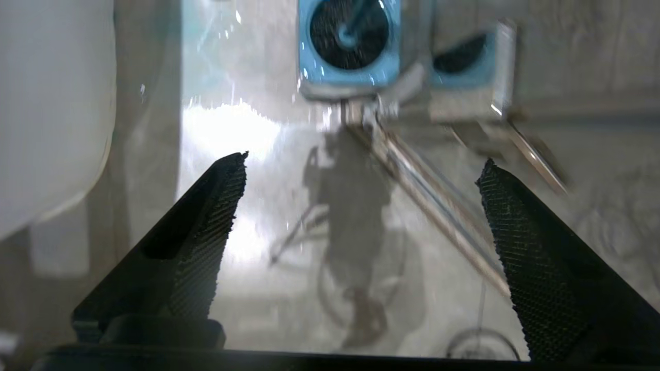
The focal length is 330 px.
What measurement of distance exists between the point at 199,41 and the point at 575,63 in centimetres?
55.0

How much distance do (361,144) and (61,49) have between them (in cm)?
38.5

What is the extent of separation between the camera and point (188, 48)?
0.454 m

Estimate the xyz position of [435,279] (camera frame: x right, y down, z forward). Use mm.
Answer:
(183, 161, 578)

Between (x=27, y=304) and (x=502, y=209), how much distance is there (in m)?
0.665

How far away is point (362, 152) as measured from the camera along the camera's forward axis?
1.669 ft

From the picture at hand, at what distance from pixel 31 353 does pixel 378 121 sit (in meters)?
0.636

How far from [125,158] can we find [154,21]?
19.5cm

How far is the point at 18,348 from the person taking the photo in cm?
50.6

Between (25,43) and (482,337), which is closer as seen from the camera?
(25,43)

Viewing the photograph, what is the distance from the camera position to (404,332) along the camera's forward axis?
0.590 meters

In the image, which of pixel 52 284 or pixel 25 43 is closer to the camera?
pixel 25 43

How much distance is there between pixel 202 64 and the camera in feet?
1.507

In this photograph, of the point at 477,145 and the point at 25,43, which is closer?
the point at 25,43

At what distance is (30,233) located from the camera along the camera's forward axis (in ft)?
1.555

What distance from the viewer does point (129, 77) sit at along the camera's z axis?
1.491 ft

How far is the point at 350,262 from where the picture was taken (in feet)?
1.805

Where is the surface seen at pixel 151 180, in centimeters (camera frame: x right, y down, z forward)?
(-26.2, -0.9, 48.4)

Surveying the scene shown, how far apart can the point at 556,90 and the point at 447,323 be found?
1.399 feet

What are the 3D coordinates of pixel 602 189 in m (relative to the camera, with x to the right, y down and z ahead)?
(0.455, 0.005, 0.549)

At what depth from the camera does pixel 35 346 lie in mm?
509
